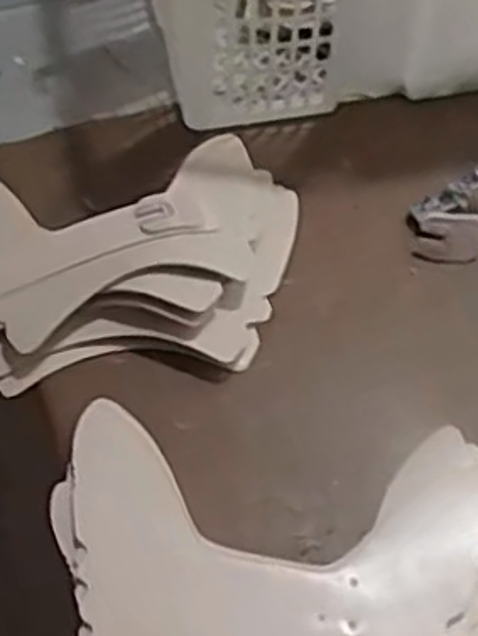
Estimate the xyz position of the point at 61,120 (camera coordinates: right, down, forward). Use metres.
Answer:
(-0.128, -0.142, 0.704)

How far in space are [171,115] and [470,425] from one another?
0.299m

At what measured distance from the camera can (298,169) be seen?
2.178ft

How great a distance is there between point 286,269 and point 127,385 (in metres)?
0.123

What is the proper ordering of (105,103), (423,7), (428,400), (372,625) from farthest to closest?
(105,103) → (423,7) → (428,400) → (372,625)

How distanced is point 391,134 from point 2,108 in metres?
0.282

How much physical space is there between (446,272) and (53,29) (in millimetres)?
363

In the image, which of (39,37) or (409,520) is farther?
(39,37)

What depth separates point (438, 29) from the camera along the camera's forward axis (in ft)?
2.111

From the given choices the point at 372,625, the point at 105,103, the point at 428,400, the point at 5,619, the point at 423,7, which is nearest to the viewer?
the point at 372,625

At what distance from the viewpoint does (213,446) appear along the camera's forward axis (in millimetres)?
537

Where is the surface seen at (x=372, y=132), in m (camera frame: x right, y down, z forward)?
(0.092, -0.128, 0.680)

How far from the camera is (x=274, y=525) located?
0.509m

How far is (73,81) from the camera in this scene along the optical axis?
2.338 ft

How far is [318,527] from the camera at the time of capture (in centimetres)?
50.9

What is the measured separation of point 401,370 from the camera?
57.0 centimetres

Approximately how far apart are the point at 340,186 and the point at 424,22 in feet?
0.382

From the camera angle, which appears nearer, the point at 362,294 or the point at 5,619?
the point at 362,294

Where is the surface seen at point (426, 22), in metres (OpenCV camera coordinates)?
(0.121, -0.190, 0.637)

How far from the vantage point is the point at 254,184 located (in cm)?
63.6

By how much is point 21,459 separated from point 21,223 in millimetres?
694

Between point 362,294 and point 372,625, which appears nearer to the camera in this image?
point 372,625

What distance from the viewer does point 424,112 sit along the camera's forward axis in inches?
27.29
